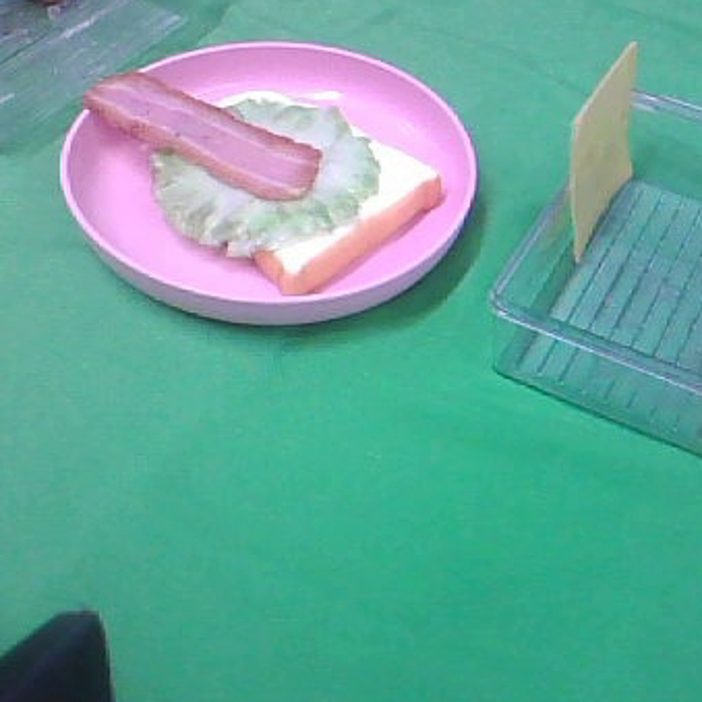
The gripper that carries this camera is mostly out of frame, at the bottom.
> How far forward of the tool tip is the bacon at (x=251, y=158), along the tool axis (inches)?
Roughly 16.5 in
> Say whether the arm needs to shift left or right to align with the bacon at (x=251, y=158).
Left
